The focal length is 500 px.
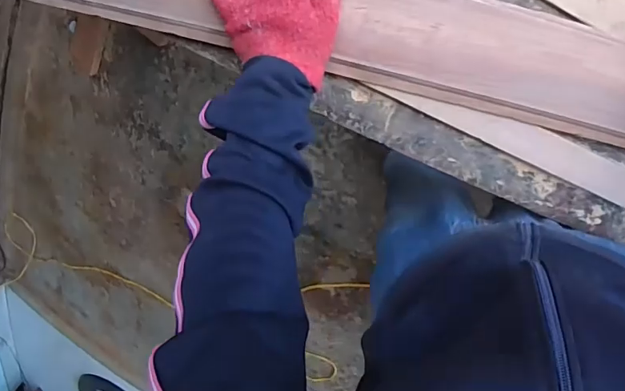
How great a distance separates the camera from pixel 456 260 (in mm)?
389

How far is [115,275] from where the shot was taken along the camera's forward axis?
1.710m

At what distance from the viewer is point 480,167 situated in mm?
458

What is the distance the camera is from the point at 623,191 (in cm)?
42.9

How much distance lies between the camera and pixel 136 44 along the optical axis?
1.326 meters

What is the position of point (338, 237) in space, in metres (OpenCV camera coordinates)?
(0.071, 0.114, 1.368)

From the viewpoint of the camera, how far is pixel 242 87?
0.399 m

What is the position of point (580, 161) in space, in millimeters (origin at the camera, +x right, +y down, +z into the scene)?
(258, -30, 428)

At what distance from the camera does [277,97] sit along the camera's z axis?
389mm

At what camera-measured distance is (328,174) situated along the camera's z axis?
1318 millimetres

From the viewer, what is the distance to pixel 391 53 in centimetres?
42.2

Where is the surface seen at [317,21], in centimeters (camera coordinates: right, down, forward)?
(-0.1, -14.2, 39.3)
